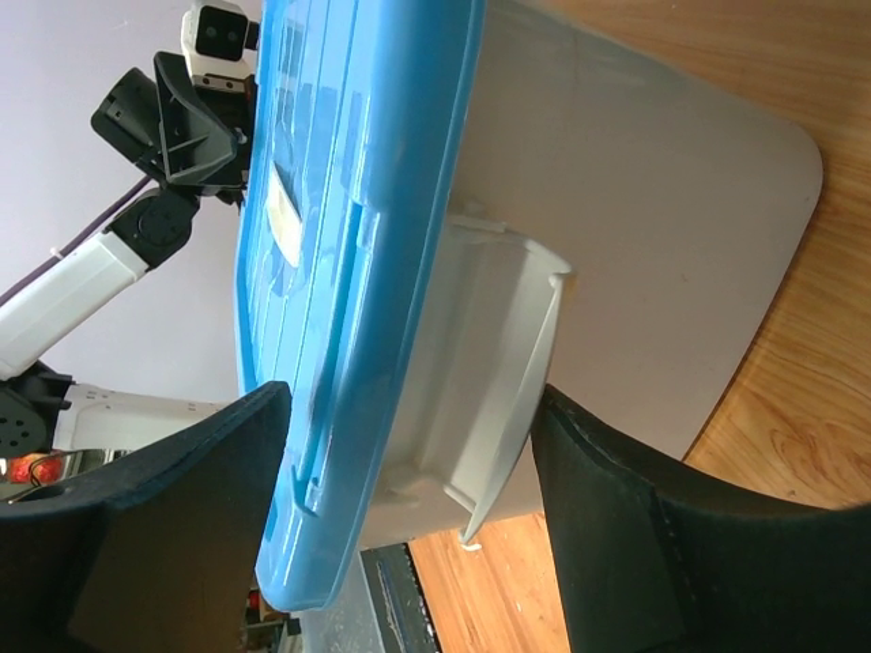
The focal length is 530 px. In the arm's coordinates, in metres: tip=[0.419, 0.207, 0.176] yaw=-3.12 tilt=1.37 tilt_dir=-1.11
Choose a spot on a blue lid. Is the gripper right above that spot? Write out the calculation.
Blue lid: at (364, 80)
Going straight down, the gripper lands at: (423, 393)
Gap right in the image ≈ 0.036 m (measured parallel to the ground, though from here the point appears left of the landing spot)
Gap up in the image ≈ 0.066 m
Image right, in the arm's axes = (cos(yaw), sin(yaw)) = (cos(-3.12), sin(-3.12)) = (-1.000, -0.022)
Image up, in the arm's axes = (-sin(yaw), cos(yaw)) = (0.022, -1.000)
Move = gap right * image right + gap up * image up = 0.036 * (-1.000, -0.022) + 0.066 * (0.022, -1.000) = (-0.035, -0.067) m
New position = tip + move = (0.419, 0.207) + (-0.035, -0.067) = (0.384, 0.140) m
Length of the move = sqrt((-0.035)^2 + (-0.067)^2) = 0.076 m
Lined up (within 0.02 m)? 0.076 >= 0.02, so no
